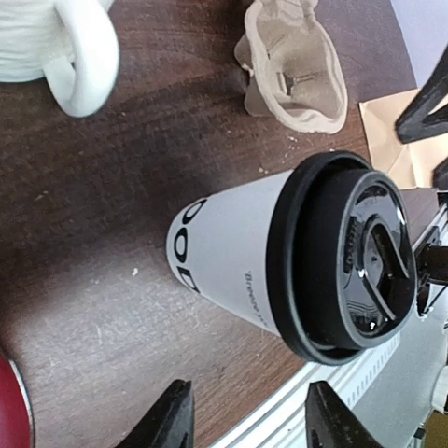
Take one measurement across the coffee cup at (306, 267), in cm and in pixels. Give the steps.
Real size ≈ 9.4 cm
Edge pixels: (215, 302), (406, 229)
Size in the image = √((406 − 215)² + (302 − 229)²) = 204 px
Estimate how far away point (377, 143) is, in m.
0.34
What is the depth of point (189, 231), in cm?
15.9
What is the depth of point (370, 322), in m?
0.11
